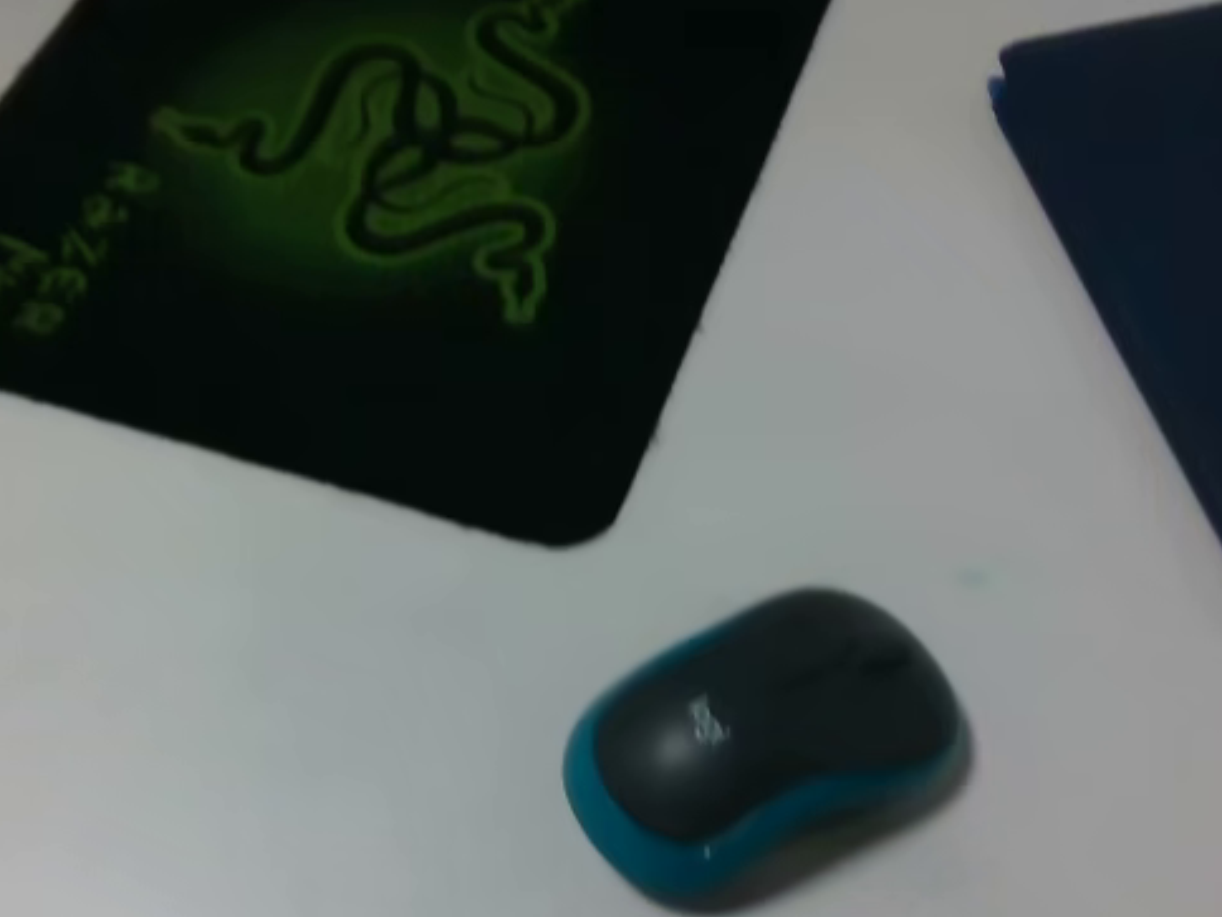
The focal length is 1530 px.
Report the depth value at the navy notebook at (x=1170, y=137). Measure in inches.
18.0 inches

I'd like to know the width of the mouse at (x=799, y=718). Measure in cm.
5.2 centimeters

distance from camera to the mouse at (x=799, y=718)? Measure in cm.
34.2 centimeters

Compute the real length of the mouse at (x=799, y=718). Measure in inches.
3.7 inches

